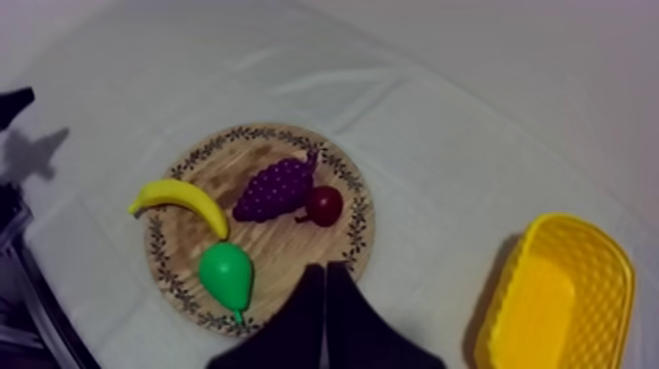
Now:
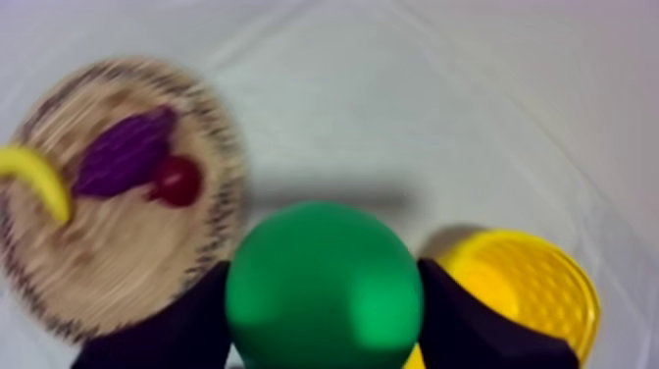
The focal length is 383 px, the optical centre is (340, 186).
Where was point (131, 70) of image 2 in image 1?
[269, 132]
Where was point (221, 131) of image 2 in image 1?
[350, 173]
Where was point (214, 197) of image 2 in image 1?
[353, 217]
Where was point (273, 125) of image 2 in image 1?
[387, 170]
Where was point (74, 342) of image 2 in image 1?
[224, 334]
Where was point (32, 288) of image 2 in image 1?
[184, 291]
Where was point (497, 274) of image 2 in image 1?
[555, 266]
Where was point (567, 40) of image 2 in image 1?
[583, 100]
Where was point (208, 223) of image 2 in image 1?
[349, 235]
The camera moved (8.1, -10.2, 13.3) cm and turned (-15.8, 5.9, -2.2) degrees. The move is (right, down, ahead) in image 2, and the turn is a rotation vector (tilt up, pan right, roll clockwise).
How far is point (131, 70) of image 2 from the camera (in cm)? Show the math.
Same point in image 1: (269, 132)
Lens distortion: too large to triangulate
Depth by eye ≈ 35.3 cm
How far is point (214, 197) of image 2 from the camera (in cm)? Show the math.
Same point in image 1: (353, 217)
Lens distortion: small
With the camera's turn undone = (353, 217) rotated by (15.8, -5.9, 2.2) degrees = (314, 110)
Parallax in x = 314 - 214 = 100 px
Pixels from centre = 314 - 340 = -26 px
Depth = (focal length · move right - pixels from centre · move ahead) / parallax = (383 · 8.1 - (-26) · 13.3) / 100 = (3102.3 - (-345.8)) / 100 = 3448.1 / 100 = 34.5 cm
